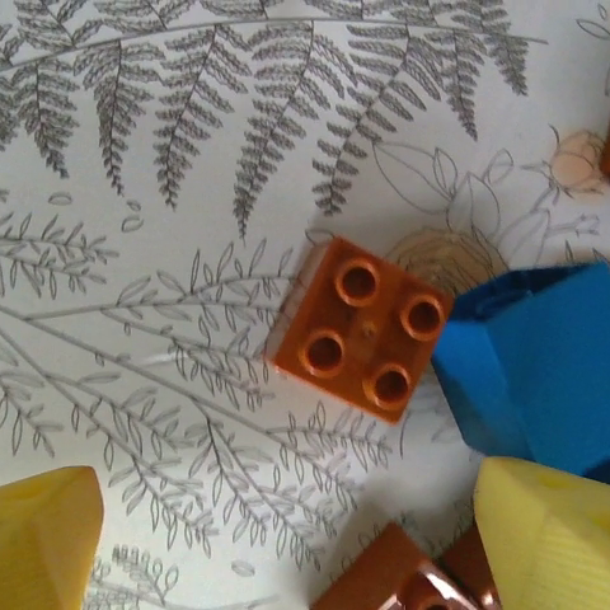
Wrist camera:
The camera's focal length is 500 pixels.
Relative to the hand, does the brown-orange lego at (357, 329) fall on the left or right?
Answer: Right
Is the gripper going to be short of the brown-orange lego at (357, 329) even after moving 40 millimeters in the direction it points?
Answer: Nope
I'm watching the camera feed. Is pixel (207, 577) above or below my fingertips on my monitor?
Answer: Below
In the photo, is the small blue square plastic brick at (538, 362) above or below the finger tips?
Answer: Above
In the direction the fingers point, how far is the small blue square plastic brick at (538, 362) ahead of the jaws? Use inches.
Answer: Approx. 0.7 inches
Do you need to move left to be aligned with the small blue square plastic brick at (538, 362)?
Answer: Nope
